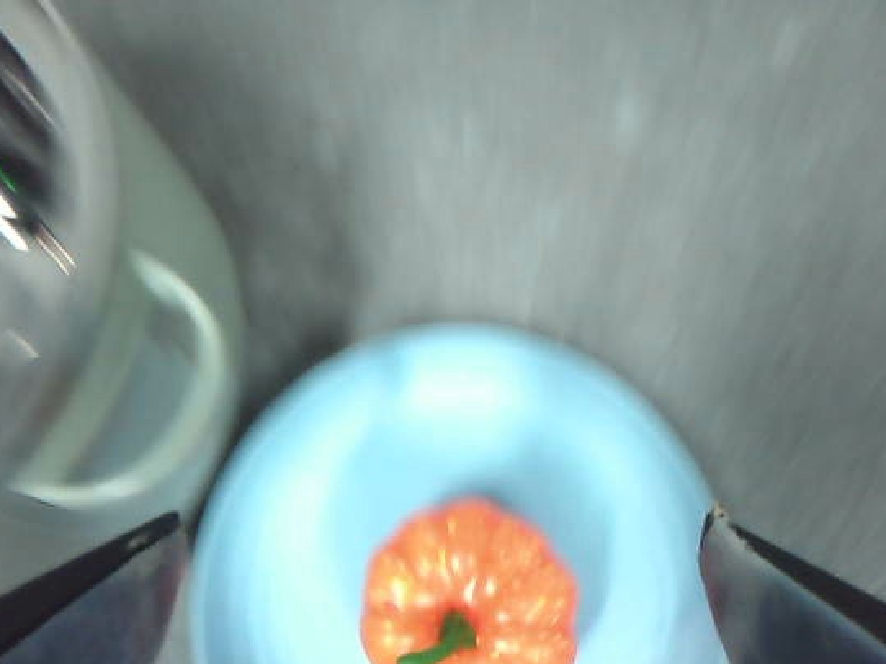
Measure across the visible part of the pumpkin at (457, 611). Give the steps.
True size ≈ 7.1 cm
Opposite edges: (363, 611), (576, 611)
Apparent size = 576 - 363 = 213 px
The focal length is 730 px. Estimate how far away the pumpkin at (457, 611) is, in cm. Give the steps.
Depth = focal length · true size / apparent size = 730 · 7.1 / 213 = 24.3 cm
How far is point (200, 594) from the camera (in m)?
0.282
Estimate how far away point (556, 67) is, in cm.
36.7
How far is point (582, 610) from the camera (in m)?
0.293
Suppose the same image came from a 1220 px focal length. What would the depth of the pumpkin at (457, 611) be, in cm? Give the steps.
Depth = focal length · true size / apparent size = 1220 · 7.1 / 213 = 40.7 cm
